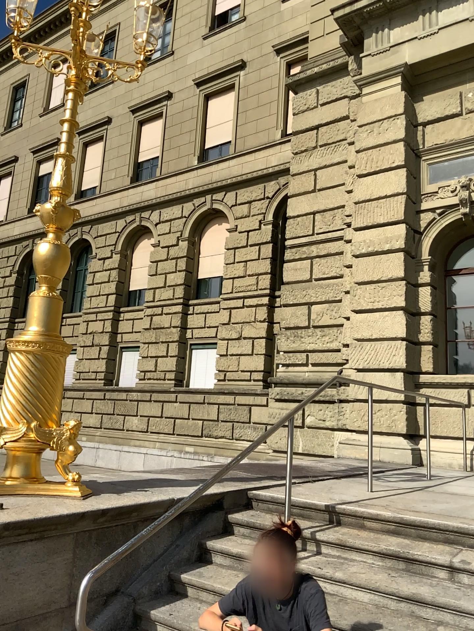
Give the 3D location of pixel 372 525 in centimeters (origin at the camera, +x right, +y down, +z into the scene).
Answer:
(97, 153, 371)

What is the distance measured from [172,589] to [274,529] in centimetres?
159

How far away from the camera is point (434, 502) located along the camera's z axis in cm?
410

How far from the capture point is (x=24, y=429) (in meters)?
3.35

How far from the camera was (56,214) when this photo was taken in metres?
3.67

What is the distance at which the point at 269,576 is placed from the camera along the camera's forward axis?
229cm

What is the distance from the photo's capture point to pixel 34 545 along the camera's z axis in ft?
9.34

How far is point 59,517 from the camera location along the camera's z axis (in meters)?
2.94

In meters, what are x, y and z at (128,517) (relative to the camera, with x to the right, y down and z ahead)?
(-0.70, 1.37, 3.44)

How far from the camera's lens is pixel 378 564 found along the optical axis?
324cm

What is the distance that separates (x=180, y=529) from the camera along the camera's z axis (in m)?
3.80

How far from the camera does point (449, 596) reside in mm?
2857

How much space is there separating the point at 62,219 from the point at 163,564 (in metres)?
2.44

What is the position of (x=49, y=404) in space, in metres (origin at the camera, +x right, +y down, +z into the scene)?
(-1.23, 0.63, 3.48)
